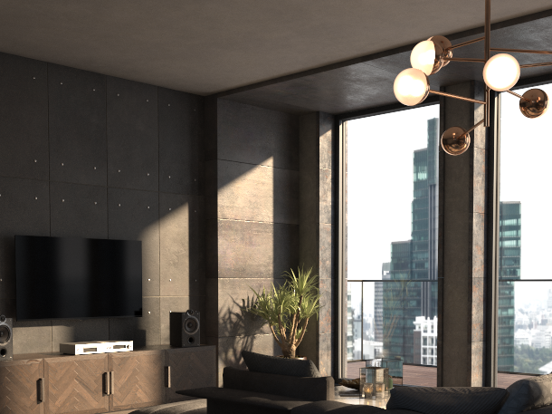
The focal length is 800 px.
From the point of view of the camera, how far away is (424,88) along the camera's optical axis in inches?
168

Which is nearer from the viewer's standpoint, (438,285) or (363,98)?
(438,285)

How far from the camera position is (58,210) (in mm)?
7136

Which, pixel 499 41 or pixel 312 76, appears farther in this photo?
pixel 312 76

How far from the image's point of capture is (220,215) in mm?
8199

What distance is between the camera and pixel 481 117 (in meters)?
7.58

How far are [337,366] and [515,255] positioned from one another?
2437 millimetres

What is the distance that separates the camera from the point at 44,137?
7.11m

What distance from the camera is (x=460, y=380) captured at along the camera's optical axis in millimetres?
7371

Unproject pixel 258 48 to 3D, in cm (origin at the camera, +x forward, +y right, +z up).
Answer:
(676, -14, 127)

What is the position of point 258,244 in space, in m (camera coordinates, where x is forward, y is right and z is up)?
(8.54, -0.19, -0.40)

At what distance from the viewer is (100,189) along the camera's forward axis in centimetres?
746

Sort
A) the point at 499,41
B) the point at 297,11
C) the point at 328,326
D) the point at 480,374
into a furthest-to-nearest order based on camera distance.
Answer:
the point at 328,326, the point at 480,374, the point at 499,41, the point at 297,11

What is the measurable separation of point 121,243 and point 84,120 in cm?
114

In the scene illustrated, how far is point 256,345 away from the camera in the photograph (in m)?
8.42

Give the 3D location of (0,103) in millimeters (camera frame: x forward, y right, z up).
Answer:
(6855, -2274, 834)

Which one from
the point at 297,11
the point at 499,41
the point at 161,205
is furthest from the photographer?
the point at 161,205

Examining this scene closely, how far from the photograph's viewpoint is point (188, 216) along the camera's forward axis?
816cm

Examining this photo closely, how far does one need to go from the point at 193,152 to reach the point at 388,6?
3.08 metres

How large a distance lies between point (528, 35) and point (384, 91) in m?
1.95

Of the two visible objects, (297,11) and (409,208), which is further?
(409,208)

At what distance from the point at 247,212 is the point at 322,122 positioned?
1.33 metres

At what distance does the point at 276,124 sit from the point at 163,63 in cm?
193
